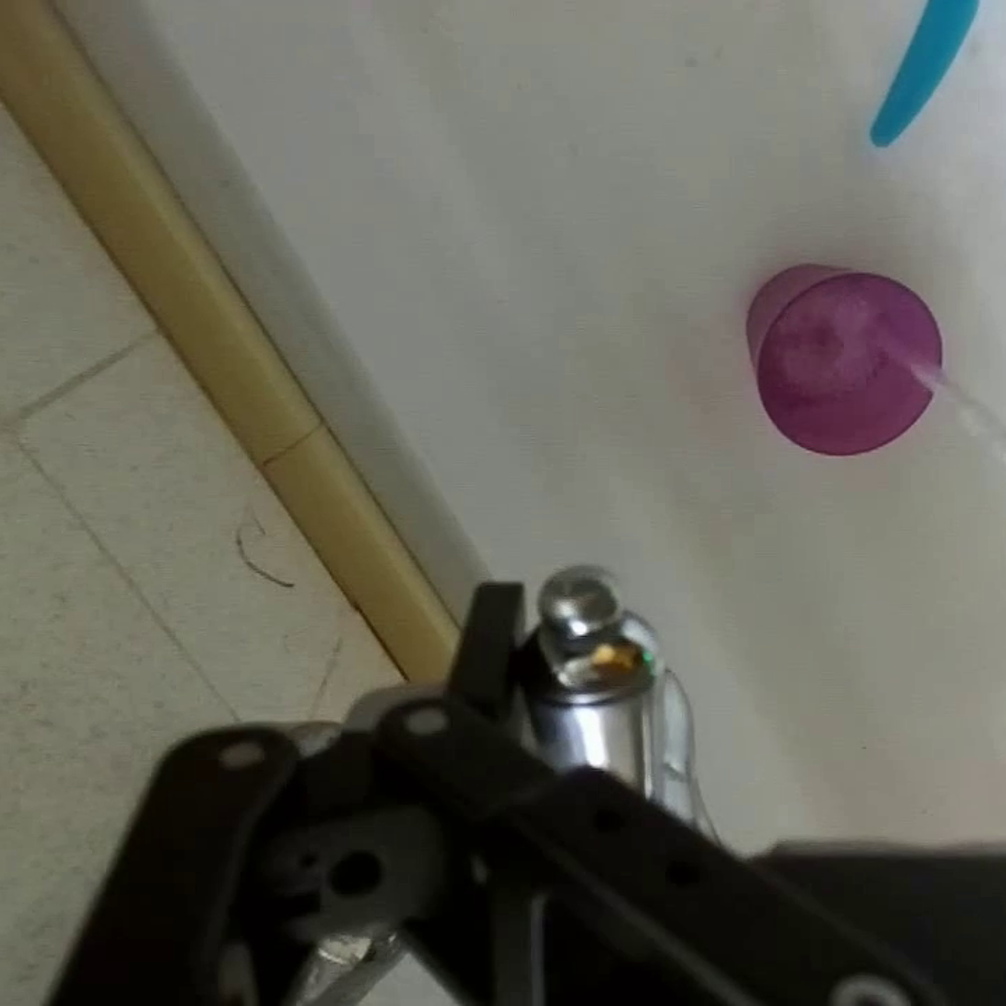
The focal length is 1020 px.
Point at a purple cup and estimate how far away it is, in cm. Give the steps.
Pixel: (843, 323)
Edge pixels: (752, 359), (941, 359)
Apparent size = 941 - 752 = 189 px
Physical size ≈ 7.8 cm
Depth = focal length · physical size / apparent size = 1020 · 7.8 / 189 = 42.1 cm
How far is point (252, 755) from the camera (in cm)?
10.5
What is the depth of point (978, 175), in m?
0.47
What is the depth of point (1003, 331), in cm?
50.2
